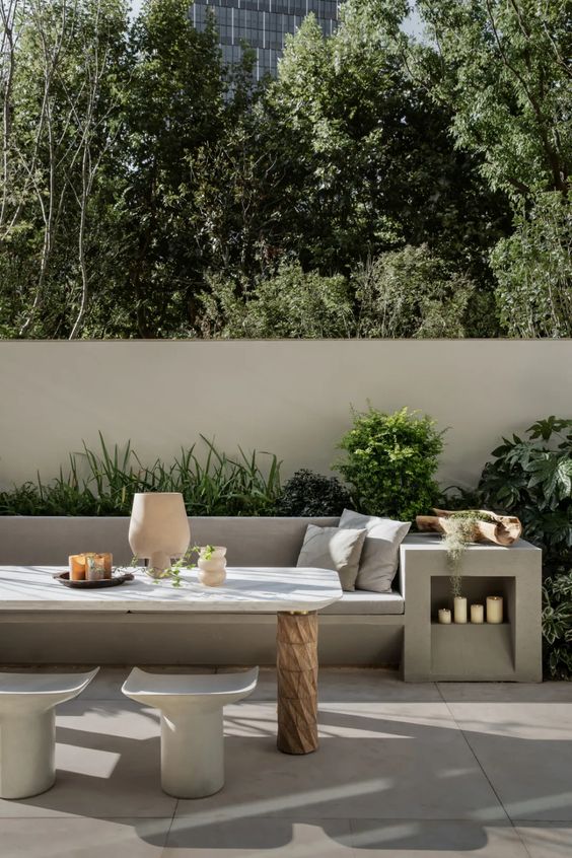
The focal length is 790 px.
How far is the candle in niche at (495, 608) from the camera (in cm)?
422.3
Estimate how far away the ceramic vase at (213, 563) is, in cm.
292.6
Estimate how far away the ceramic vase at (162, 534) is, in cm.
301.2
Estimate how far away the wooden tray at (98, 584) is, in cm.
289.3
